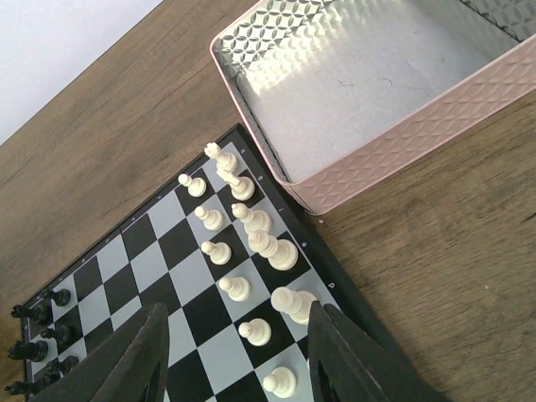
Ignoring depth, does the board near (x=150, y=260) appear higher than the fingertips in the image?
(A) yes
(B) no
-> (A) yes
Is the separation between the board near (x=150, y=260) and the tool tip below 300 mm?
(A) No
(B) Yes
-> (B) Yes
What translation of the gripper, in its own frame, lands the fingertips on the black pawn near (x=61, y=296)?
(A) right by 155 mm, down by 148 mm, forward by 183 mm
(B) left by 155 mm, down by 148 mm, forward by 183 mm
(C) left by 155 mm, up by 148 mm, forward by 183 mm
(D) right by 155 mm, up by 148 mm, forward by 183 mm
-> (B) left by 155 mm, down by 148 mm, forward by 183 mm
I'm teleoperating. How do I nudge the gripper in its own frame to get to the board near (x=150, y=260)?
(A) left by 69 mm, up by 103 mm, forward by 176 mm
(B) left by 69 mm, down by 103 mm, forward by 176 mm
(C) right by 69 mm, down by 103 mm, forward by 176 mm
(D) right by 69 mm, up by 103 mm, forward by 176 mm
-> (B) left by 69 mm, down by 103 mm, forward by 176 mm
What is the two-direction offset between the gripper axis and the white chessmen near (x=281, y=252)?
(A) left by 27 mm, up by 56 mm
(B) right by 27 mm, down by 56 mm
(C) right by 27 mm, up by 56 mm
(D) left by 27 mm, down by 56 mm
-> (B) right by 27 mm, down by 56 mm
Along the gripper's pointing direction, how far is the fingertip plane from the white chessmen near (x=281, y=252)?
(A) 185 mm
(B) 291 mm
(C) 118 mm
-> (C) 118 mm
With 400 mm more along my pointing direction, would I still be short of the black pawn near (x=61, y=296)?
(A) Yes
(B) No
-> (B) No
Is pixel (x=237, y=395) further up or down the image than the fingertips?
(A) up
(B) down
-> (B) down
